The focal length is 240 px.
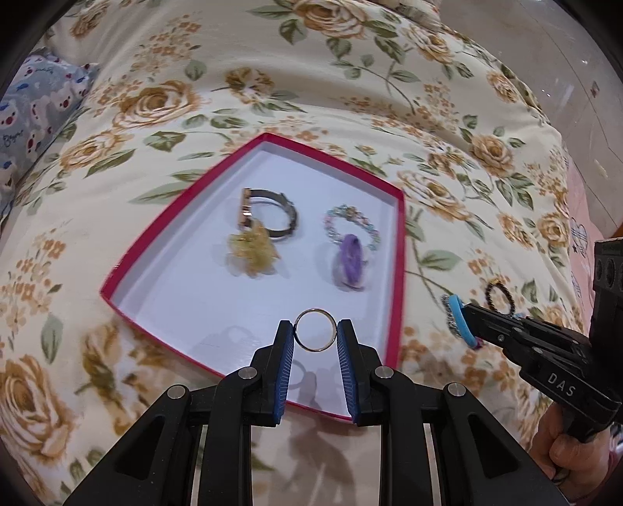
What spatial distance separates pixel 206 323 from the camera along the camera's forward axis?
0.160m

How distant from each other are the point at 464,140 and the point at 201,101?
637mm

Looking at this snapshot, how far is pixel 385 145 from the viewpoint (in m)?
0.414

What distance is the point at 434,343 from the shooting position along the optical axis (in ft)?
0.656

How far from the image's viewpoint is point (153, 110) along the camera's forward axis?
304 mm

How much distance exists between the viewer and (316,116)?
1.331ft

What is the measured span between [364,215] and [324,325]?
153 mm

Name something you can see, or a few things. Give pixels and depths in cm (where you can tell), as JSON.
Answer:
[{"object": "beaded bracelet", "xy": [353, 217]}, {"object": "metal bangle", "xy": [271, 218]}, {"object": "red tray", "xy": [401, 248], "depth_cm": 23.7}, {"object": "yellow flower clip", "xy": [256, 251], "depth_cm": 18.3}, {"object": "purple hair tie", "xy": [351, 260]}, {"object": "thin gold ring", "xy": [314, 320]}]

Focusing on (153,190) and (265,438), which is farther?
(153,190)

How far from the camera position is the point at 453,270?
0.892ft

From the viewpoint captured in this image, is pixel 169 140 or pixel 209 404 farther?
pixel 169 140

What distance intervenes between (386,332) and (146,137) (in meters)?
0.442

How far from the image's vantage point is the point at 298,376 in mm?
159

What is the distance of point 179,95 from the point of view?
0.317 meters

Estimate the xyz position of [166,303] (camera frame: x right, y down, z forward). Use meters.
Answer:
(-0.114, 0.028, 0.156)

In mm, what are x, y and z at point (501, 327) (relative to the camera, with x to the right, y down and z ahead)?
(127, 42, 124)

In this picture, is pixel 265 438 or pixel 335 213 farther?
pixel 335 213

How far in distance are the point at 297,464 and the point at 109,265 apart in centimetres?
22.6
